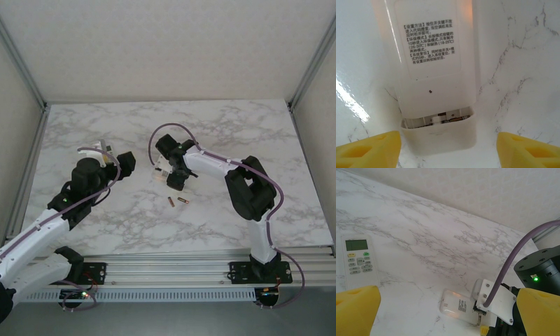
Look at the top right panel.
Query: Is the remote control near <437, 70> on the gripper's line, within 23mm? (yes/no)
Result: no
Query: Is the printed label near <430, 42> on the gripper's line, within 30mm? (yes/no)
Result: no
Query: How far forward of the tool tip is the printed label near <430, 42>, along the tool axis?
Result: The axial distance from the jaws to the printed label near <430, 42> is 9mm.
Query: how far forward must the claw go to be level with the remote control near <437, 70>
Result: In the gripper's forward direction, the gap from the tips to the remote control near <437, 70> measures 9mm.
